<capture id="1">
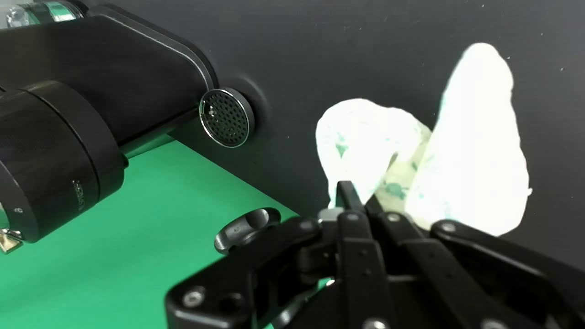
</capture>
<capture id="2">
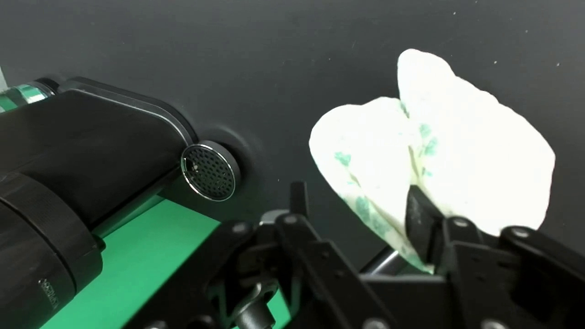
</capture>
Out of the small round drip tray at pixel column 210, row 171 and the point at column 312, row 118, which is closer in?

The point at column 312, row 118

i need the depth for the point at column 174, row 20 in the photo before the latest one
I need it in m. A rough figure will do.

0.49 metres

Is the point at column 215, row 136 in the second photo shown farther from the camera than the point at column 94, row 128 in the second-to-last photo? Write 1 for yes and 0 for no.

1

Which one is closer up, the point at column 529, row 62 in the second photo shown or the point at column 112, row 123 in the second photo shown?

The point at column 529, row 62 in the second photo shown

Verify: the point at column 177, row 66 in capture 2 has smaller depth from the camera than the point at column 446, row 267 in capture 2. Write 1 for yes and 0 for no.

0

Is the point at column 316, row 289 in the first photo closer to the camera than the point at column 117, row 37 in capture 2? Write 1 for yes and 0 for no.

1

